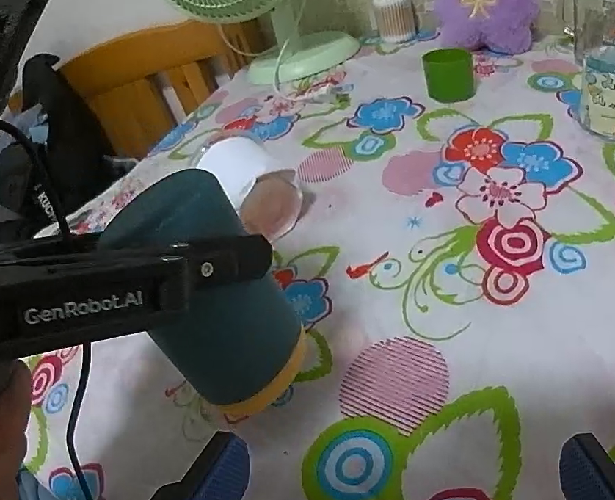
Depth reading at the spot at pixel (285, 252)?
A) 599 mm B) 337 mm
B
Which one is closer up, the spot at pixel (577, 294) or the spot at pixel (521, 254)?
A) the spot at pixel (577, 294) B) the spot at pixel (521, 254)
A
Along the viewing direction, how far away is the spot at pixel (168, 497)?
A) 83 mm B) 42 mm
A
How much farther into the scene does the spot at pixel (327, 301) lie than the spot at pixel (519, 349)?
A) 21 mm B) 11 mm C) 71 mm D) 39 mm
C
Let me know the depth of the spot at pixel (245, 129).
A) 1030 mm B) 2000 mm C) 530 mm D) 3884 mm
C
